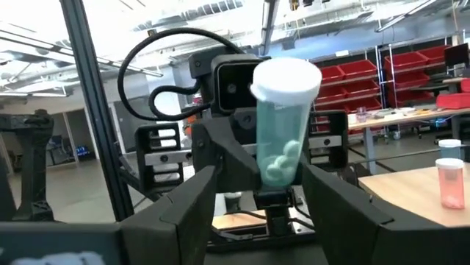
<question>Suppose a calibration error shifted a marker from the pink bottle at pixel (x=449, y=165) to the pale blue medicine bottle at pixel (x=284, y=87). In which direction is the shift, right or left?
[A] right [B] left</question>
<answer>B</answer>
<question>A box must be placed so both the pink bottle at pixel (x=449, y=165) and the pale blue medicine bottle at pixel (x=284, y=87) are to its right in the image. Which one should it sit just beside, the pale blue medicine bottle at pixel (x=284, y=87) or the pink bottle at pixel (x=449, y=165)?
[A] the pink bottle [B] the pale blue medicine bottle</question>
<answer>B</answer>
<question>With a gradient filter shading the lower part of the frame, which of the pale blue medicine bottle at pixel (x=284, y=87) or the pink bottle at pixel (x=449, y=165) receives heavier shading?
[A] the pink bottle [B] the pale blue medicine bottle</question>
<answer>A</answer>
